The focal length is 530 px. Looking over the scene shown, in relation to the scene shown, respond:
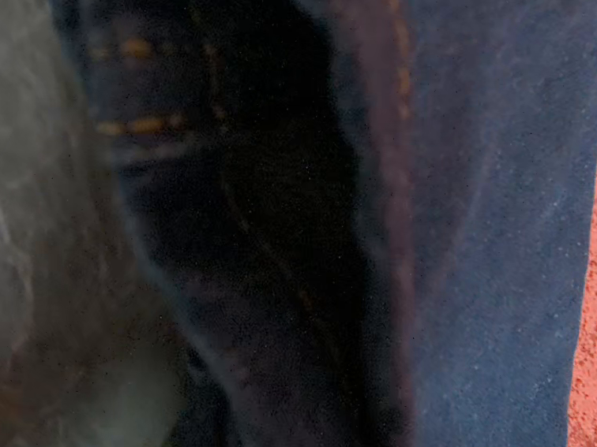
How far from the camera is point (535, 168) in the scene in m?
0.141

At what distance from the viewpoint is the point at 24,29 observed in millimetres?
76

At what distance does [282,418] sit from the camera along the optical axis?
71 millimetres

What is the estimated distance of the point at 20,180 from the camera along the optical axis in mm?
82

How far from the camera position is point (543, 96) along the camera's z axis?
13.5cm
